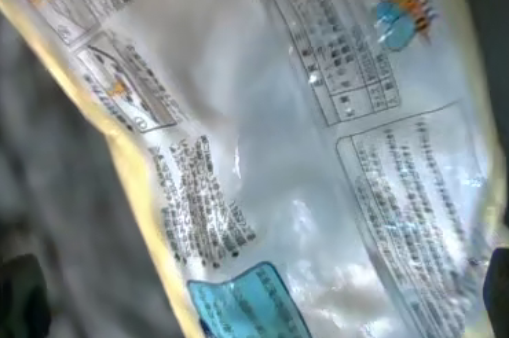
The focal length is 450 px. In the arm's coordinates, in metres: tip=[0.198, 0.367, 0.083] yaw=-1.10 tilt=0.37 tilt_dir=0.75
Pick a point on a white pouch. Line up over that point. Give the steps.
White pouch: pixel (296, 106)
Going straight down, the gripper lands at: (277, 223)
Gap right in the picture ≈ 0.005 m
Gap up in the picture ≈ 0.034 m
Picture right, in the arm's axes = (cos(yaw), sin(yaw)) = (cos(-1.10), sin(-1.10)) = (0.454, -0.891)
Picture up, in the arm's axes = (-sin(yaw), cos(yaw)) = (0.891, 0.454)
Move = gap right * picture right + gap up * picture up = 0.005 * (0.454, -0.891) + 0.034 * (0.891, 0.454) = (0.033, 0.011) m
New position = tip + move = (0.198, 0.367) + (0.033, 0.011) = (0.231, 0.378) m
Length of the move = sqrt(0.033^2 + 0.011^2) = 0.035 m
Lined up already (within 0.02 m)? 0.035 >= 0.02, so no
